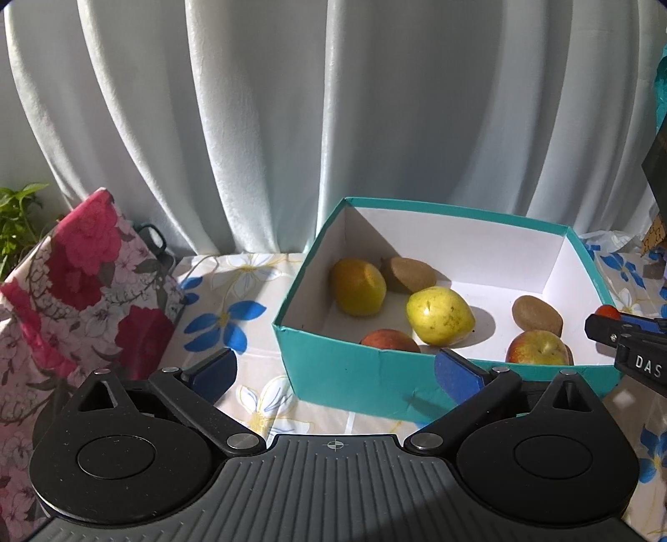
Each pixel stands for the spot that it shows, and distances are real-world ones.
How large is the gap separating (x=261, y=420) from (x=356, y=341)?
13.1 cm

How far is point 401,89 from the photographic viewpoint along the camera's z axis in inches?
12.38

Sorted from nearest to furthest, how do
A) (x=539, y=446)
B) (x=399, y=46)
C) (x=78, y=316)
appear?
(x=539, y=446), (x=78, y=316), (x=399, y=46)

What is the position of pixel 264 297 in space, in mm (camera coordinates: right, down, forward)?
(-89, 29, 396)

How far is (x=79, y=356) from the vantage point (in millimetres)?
230

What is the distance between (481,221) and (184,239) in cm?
43.1

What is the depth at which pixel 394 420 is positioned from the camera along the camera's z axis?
258mm

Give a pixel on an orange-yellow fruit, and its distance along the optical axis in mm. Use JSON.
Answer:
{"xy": [359, 292], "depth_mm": 333}

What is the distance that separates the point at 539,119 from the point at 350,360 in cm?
41.4

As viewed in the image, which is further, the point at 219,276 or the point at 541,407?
the point at 219,276

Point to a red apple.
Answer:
[390, 341]

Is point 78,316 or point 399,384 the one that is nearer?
point 399,384

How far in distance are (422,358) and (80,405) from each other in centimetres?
18.1

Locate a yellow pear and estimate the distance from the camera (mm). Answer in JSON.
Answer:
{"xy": [440, 317], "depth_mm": 295}

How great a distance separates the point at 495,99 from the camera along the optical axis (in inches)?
12.87

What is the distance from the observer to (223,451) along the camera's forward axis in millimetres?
58

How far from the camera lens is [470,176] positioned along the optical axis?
0.41 m

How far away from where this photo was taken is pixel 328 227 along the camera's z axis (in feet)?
1.06

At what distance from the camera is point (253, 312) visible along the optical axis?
378 mm

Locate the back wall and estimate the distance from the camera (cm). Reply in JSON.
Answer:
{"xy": [462, 244], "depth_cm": 35.5}

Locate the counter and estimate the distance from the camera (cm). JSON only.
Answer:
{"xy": [267, 400], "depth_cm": 28.0}

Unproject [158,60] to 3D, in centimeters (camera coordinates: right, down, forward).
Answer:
(-22.3, -27.3, 28.0)
